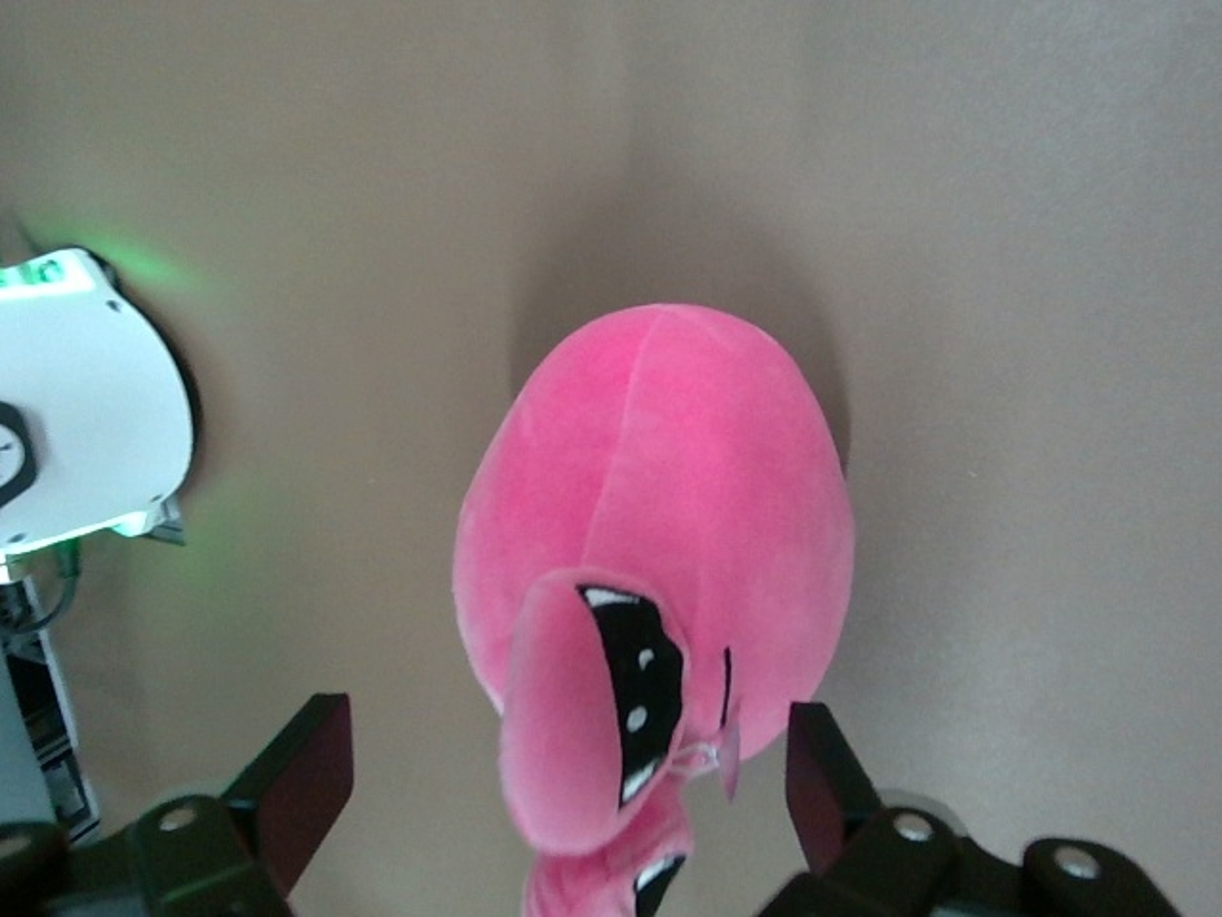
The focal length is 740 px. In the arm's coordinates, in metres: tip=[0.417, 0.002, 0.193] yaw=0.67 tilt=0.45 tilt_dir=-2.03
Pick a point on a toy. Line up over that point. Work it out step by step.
Toy: at (653, 575)
Going straight down, the gripper lands at: (579, 733)
Offset right in the image ≈ 0.002 m
Offset up in the image ≈ 0.022 m
Image right, in the arm's axes = (cos(yaw), sin(yaw)) = (cos(0.67), sin(0.67)) = (0.784, 0.621)
Image up, in the arm's axes = (-sin(yaw), cos(yaw)) = (-0.621, 0.784)
Move = offset right · image right + offset up · image up = 0.002 · (0.784, 0.621) + 0.022 · (-0.621, 0.784) = (-0.012, 0.018) m
New position = tip + move = (0.417, 0.002) + (-0.012, 0.018) = (0.405, 0.020) m
Distance to move = √((-0.012)² + 0.018²) = 0.022 m
Already lined up (within 0.02 m)? 0.022 ≥ 0.02, so no
